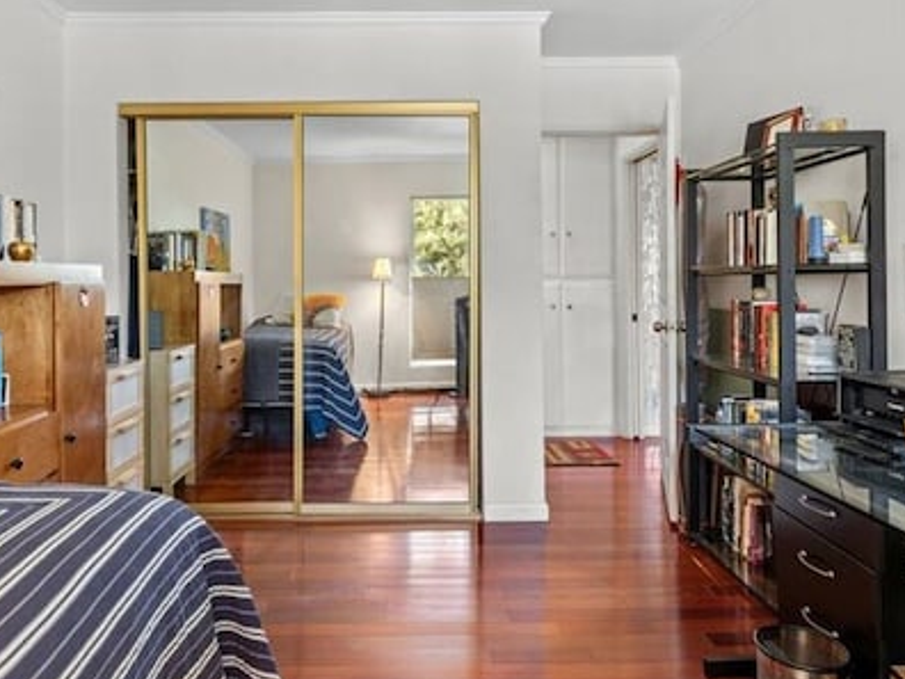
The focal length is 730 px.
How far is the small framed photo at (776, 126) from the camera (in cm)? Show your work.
Opposite edges: (743, 140), (805, 119)
True size ≈ 27.7 cm
Apparent size = √((805 - 743)² + (140 - 119)²) = 65 px
Depth = focal length · true size / apparent size = 730 · 27.7 / 65 = 311.1 cm
